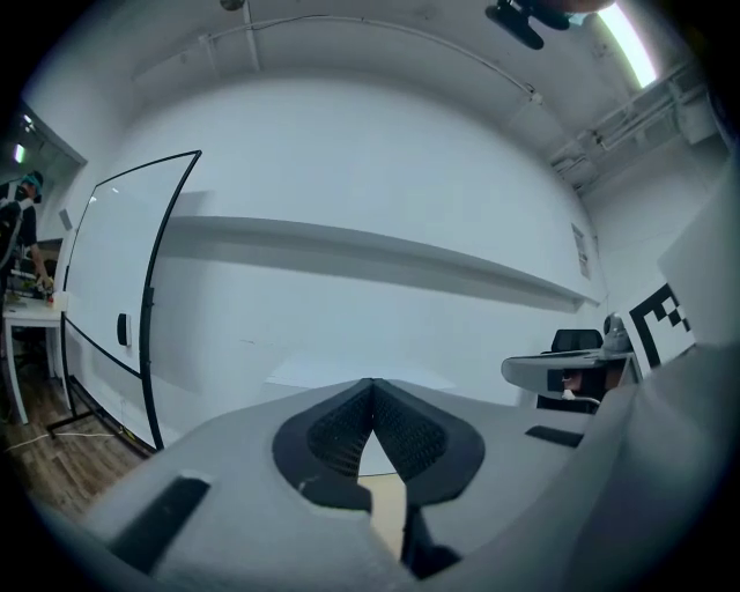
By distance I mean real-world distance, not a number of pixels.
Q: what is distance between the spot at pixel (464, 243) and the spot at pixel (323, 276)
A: approx 65 cm
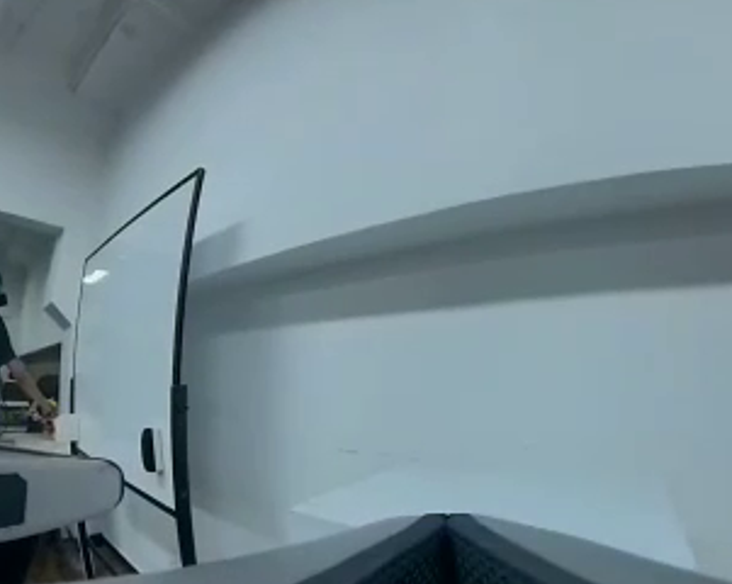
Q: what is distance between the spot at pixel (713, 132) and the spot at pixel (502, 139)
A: approx 36 cm
